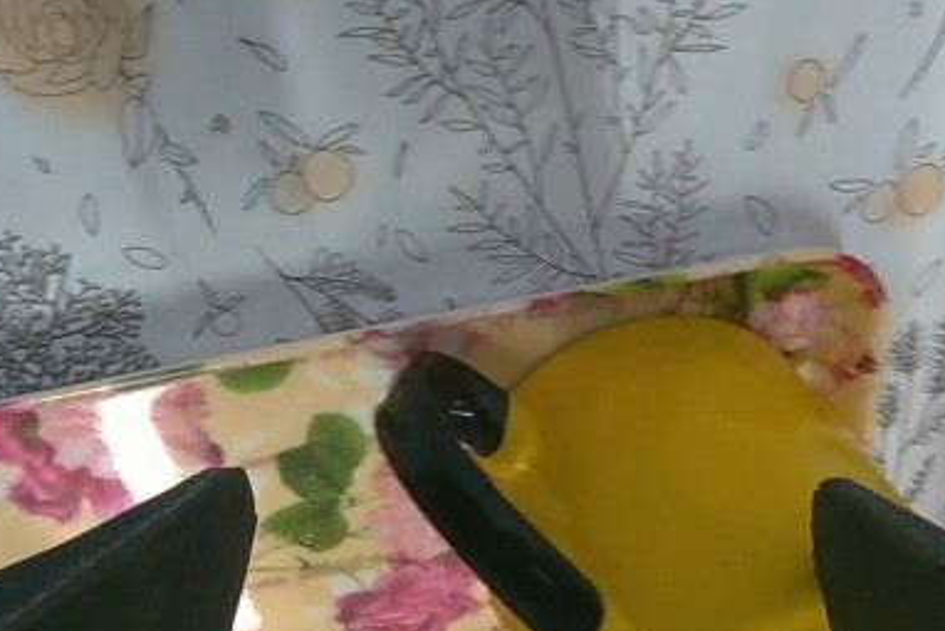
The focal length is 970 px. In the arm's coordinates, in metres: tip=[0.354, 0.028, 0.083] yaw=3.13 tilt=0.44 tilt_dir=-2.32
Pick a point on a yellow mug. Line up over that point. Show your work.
Yellow mug: at (624, 493)
Spot straight below the gripper: (451, 337)
Offset right in the image ≈ 0.023 m
Offset up in the image ≈ -0.016 m
Image right, in the arm's axes = (cos(yaw), sin(yaw)) = (cos(3.13), sin(3.13)) = (-1.000, 0.012)
Image up, in the arm's axes = (-sin(yaw), cos(yaw)) = (-0.012, -1.000)
Move = offset right × image right + offset up × image up = 0.023 × (-1.000, 0.012) + (-0.016) × (-0.012, -1.000) = (-0.023, 0.016) m
Target = tip + move = (0.354, 0.028) + (-0.023, 0.016) = (0.331, 0.044) m
Distance to move = √((-0.023)² + 0.016²) = 0.028 m
Lined up before moving (within 0.02 m)? 0.028 ≥ 0.02, so no
